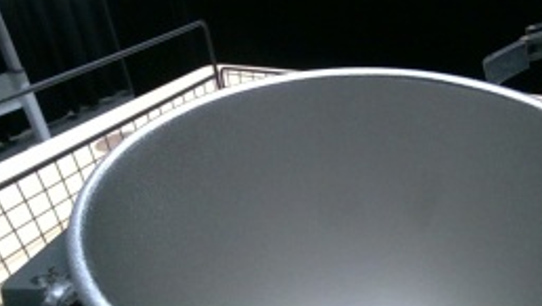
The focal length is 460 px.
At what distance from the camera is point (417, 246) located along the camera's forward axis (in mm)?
105

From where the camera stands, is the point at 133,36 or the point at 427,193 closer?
the point at 427,193

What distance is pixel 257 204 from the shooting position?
0.103m

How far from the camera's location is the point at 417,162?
9.7 cm

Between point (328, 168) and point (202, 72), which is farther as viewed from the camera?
point (202, 72)

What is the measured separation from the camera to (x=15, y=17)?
7.423 feet

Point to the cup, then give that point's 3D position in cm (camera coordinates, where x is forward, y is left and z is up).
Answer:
(366, 248), at (11.4, -2.5, -2.5)

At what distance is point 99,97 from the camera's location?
2701 millimetres

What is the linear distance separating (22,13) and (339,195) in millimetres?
2569

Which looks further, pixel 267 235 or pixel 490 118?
pixel 267 235

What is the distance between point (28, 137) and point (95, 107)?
42.6 cm

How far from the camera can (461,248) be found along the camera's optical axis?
95mm

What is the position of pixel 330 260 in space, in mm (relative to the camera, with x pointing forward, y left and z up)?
(117, -16, -28)

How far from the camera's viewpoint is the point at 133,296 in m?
0.071

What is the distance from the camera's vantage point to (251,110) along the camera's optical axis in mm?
94

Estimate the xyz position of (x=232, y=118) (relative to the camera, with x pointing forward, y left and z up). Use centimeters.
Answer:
(9.3, 0.8, 0.7)

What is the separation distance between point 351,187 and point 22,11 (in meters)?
2.573
